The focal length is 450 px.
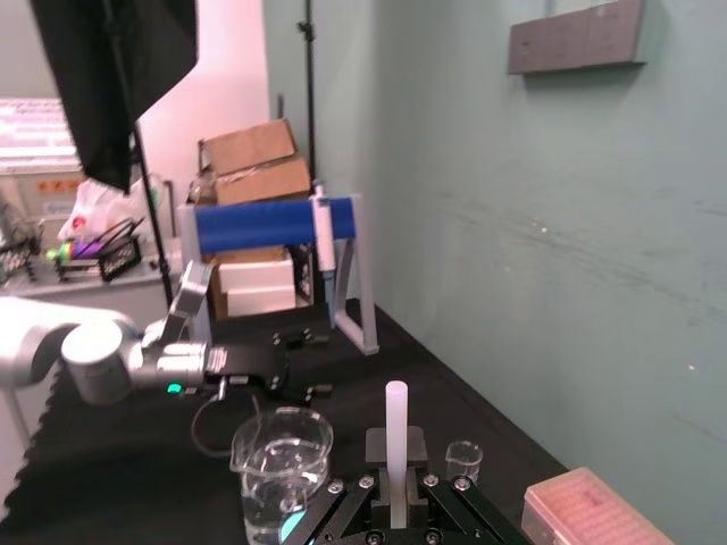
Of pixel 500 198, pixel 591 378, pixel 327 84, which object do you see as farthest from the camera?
pixel 327 84

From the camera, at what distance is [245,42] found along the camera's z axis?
2453 millimetres

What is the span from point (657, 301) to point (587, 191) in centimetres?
22.0

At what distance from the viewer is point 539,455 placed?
57.6 centimetres

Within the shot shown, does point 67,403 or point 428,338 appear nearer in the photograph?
point 67,403

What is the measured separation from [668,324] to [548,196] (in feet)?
1.03

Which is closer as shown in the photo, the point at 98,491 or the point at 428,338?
the point at 98,491

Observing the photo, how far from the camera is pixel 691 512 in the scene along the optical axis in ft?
2.30

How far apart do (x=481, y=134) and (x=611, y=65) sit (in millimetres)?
344

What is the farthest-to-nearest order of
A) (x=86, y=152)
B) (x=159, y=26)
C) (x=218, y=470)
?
(x=159, y=26) → (x=86, y=152) → (x=218, y=470)

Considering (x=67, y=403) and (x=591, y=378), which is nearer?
(x=67, y=403)

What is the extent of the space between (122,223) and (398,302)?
2.896ft

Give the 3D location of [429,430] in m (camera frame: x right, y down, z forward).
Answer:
(0.086, 0.210, 0.619)

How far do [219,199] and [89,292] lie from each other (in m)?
0.72

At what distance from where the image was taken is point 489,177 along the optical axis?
1011 millimetres

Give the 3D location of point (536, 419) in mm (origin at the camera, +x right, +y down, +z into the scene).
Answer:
(376, 313, 994)

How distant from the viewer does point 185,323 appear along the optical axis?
0.47 meters

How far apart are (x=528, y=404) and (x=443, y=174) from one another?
23.84 inches

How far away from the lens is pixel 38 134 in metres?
2.36

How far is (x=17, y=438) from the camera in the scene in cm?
126.4

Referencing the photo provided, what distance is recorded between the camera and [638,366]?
74.4 cm

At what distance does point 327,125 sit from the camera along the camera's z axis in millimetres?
1852

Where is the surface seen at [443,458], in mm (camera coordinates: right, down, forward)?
(96, 228, 570)
